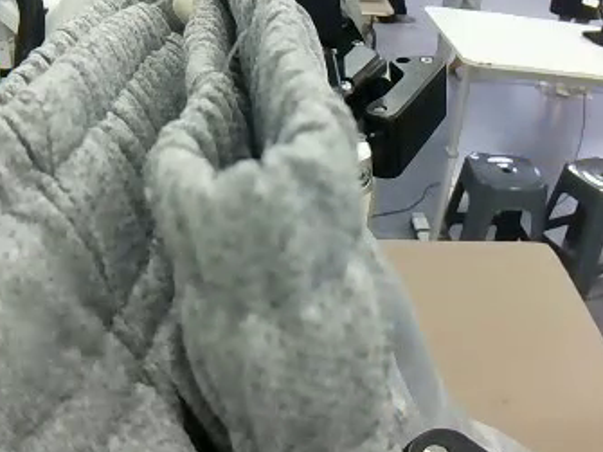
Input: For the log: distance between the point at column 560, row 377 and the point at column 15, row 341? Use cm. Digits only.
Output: 75.6
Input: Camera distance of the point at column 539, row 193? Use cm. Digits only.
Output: 210.3
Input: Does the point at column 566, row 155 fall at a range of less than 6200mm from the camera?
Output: Yes.
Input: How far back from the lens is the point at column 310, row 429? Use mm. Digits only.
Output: 74
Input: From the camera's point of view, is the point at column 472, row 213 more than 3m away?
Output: No.
